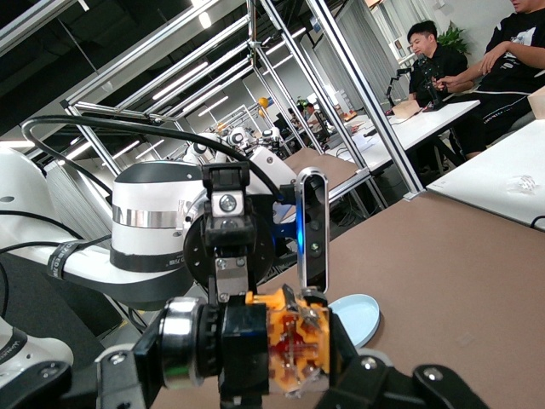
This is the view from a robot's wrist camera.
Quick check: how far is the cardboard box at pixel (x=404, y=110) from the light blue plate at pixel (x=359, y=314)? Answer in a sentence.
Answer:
Measured point to point, the cardboard box at pixel (x=404, y=110) and the light blue plate at pixel (x=359, y=314) are 80.2 inches apart.
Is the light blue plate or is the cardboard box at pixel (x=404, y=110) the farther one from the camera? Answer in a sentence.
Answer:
Given the light blue plate and the cardboard box at pixel (x=404, y=110), the farther one from the lens is the cardboard box.
